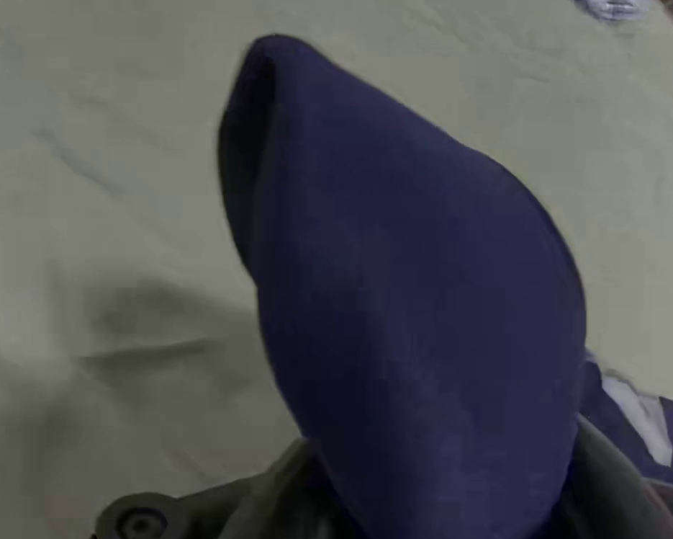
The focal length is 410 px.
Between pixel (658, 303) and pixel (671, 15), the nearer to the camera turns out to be pixel (658, 303).
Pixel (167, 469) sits 18.0 centimetres from the camera.
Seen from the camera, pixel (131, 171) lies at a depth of 19.5 centimetres.
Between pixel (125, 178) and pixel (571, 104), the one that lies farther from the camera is pixel (571, 104).
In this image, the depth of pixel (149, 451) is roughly 17.9 centimetres.
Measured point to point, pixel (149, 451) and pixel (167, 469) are 1.2 centimetres apart.
